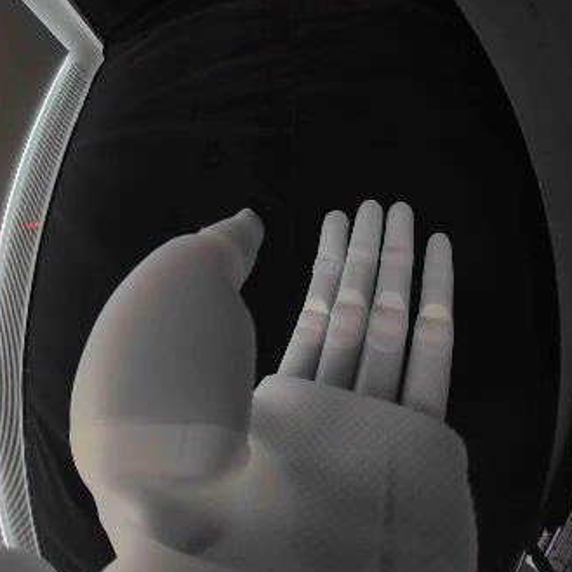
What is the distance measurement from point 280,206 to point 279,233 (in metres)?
0.057

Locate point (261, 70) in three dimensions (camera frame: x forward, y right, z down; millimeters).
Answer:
(623, -68, -554)

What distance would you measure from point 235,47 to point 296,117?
0.404m

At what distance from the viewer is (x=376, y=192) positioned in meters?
0.499

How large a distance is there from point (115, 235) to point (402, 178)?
0.889 m

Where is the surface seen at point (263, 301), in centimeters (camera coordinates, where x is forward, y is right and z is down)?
(52.2, -5.1, 2.8)

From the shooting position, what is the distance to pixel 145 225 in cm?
64.3

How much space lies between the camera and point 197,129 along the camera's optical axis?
25.49 inches

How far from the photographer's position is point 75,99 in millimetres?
860

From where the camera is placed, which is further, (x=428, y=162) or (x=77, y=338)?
(x=77, y=338)

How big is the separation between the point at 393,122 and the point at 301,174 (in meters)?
0.270

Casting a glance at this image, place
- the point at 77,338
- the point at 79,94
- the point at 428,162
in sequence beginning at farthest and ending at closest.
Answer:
the point at 79,94
the point at 77,338
the point at 428,162

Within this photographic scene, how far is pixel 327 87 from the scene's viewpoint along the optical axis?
562mm

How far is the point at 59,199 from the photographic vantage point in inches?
31.91

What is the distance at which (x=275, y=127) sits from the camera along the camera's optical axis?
22.81 inches

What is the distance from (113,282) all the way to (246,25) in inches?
36.03

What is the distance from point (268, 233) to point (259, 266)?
6.6 cm

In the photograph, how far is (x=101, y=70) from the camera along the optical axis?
36.55 inches

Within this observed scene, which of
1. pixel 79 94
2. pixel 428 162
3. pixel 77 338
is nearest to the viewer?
pixel 428 162

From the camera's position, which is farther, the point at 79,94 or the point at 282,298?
the point at 79,94

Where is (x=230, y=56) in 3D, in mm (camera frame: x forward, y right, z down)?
(666, -188, -663)

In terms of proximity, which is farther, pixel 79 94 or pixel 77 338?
pixel 79 94

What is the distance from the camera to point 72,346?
65.1cm
